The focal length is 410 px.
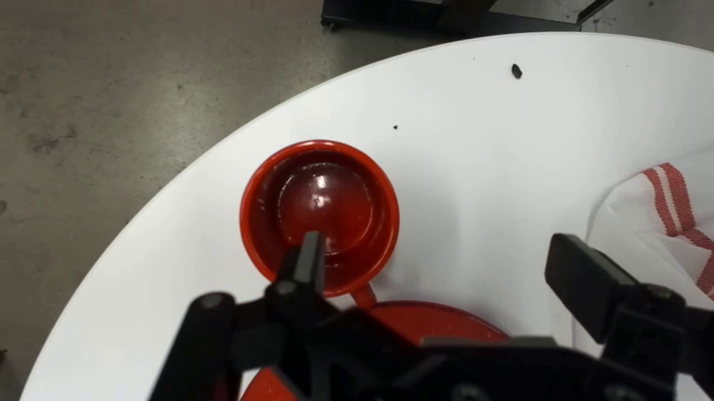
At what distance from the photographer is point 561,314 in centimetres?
31.9

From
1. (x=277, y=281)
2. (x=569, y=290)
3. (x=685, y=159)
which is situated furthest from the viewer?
(x=685, y=159)

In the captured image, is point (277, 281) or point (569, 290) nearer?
point (277, 281)

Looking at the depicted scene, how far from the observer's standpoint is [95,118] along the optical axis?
3.498 ft

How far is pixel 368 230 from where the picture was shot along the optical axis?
0.28m

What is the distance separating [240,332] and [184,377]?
0.071 ft

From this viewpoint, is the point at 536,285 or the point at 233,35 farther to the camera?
the point at 233,35

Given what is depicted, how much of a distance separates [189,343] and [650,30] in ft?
4.33

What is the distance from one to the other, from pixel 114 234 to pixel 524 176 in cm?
109.4

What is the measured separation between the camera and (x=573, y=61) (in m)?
0.32

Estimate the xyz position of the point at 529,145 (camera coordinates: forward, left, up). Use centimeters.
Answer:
(31.7, -13.3, 4.3)

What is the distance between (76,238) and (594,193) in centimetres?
120.9

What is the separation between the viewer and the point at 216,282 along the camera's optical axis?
0.32 meters

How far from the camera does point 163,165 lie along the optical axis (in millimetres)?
1073

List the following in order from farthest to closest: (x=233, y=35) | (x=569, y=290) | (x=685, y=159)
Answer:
(x=233, y=35), (x=685, y=159), (x=569, y=290)

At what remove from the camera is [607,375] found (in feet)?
0.26

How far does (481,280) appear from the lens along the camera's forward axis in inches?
12.69

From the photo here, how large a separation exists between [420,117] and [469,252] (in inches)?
4.40

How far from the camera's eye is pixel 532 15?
3.392ft

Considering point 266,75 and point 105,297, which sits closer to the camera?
point 105,297

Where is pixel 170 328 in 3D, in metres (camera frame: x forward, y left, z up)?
(0.326, 0.148, -0.102)

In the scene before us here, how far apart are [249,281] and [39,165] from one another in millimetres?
1072

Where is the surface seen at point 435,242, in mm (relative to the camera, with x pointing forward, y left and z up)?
(321, -62, -33)
